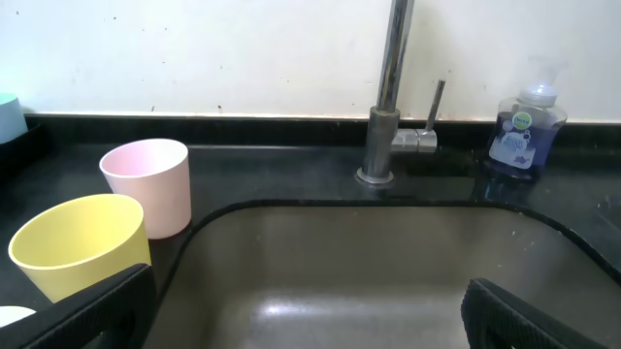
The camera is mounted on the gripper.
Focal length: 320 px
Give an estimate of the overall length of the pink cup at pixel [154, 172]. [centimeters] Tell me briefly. Maybe 9.9 cm.
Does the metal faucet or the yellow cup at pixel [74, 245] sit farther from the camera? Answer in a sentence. The metal faucet, it's more distant.
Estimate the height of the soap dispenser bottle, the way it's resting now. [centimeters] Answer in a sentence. Its top is 14.3 cm up.
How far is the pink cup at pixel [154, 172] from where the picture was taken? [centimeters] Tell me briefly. Roughly 33.0 cm from the viewpoint.
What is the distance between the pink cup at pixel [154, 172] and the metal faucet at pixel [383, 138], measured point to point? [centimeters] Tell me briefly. Close to 26.8 cm.
